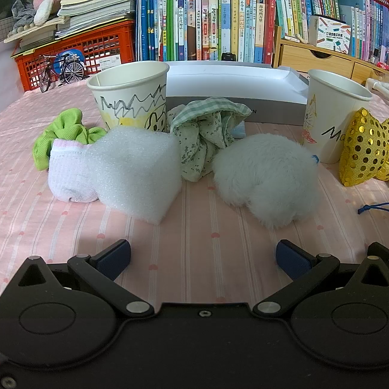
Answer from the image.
Prompt: Nearer to camera: the green patterned cloth located at (x=206, y=140), or the red crate located at (x=112, y=37)?
Response: the green patterned cloth

Prompt: Of the flat grey box located at (x=229, y=86) and the green scrunchie located at (x=63, y=131), which one is farther from the camera?
Response: the flat grey box

Prompt: What's the depth of the white sock located at (x=69, y=173) in this frame?
Response: 165mm

Prompt: How much extra distance from the camera does the surface at (x=317, y=88) have compared with the surface at (x=308, y=244)?
Response: 24mm

Prompt: dist the red crate located at (x=112, y=37) to the green scrunchie located at (x=63, y=131)?
Response: 407mm

